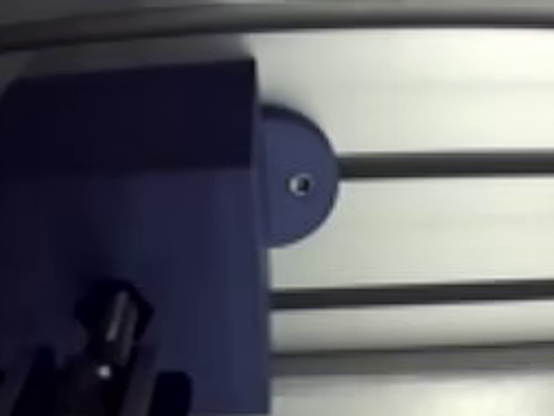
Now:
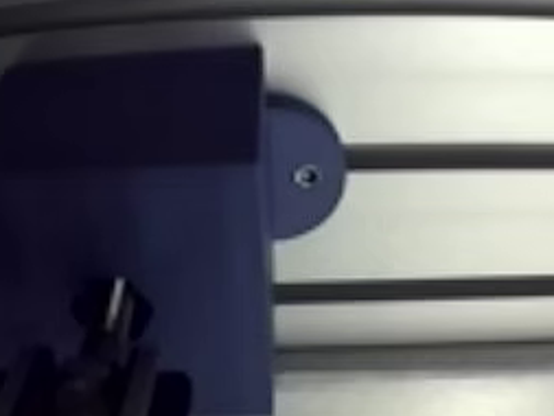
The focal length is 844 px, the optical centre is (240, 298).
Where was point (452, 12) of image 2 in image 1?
[425, 24]
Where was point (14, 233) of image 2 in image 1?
[2, 244]
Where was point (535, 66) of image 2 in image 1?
[508, 76]
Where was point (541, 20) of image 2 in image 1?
[513, 31]
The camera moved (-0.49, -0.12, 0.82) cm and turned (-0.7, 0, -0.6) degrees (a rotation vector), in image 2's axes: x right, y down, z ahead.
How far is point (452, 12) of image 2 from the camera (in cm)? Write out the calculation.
Same point in image 1: (425, 24)
Lens distortion: too large to triangulate
Depth by eye ≈ 22.3 cm
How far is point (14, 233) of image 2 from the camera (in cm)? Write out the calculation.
Same point in image 1: (2, 244)
Lens distortion: too large to triangulate
Depth by eye ≈ 18.4 cm
